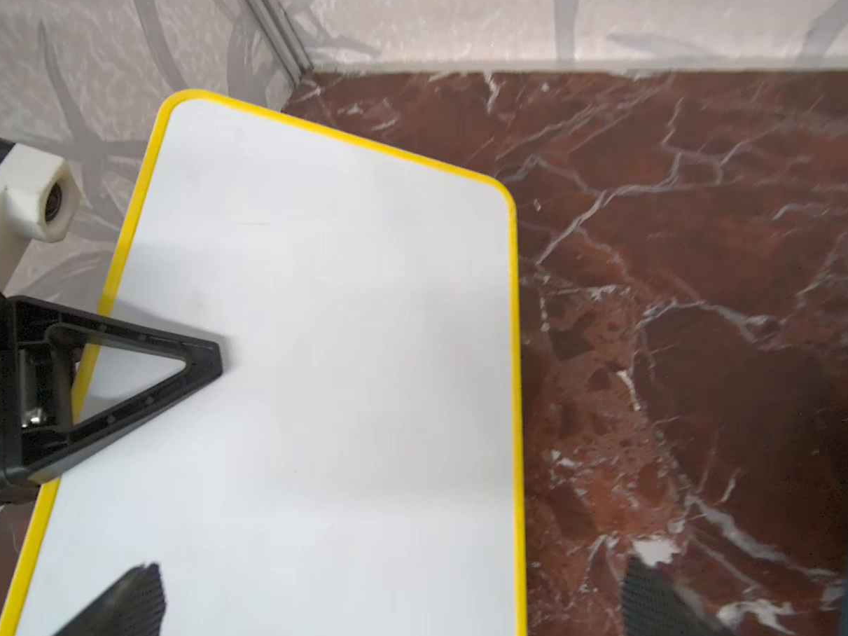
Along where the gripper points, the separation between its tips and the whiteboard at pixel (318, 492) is 4 inches.
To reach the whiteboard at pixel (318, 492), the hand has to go left.
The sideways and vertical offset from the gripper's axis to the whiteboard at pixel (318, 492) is 1 inch to the left and 3 inches down.
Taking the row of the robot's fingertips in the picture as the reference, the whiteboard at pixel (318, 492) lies above it.
